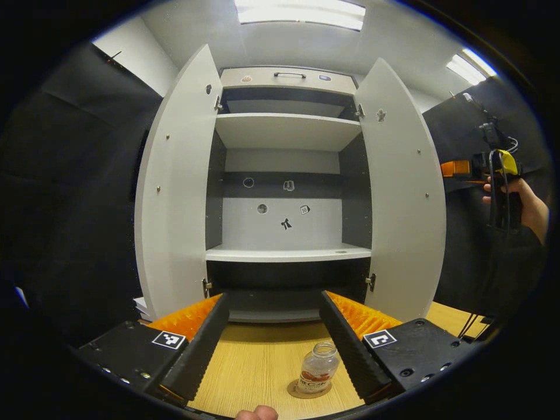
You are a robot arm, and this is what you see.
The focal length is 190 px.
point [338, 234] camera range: 0.706 metres
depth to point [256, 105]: 0.589 metres
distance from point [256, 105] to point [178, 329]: 0.730 metres
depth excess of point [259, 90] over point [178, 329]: 0.423 metres
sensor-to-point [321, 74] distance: 0.493 metres
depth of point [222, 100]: 0.502 metres
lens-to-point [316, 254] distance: 0.469 metres
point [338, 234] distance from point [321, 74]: 0.706 metres
